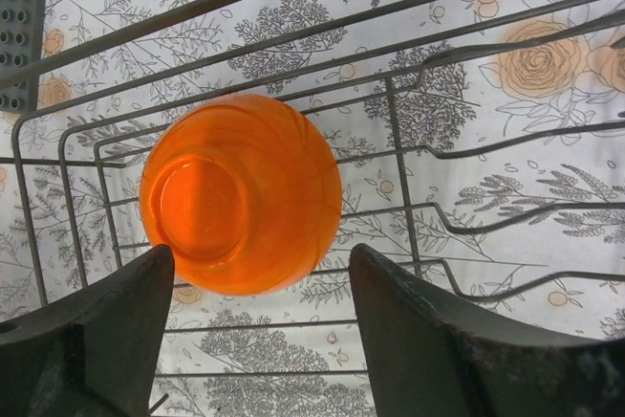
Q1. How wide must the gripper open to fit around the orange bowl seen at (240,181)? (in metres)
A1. 0.102m

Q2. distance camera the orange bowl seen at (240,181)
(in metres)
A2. Maybe 0.189m.

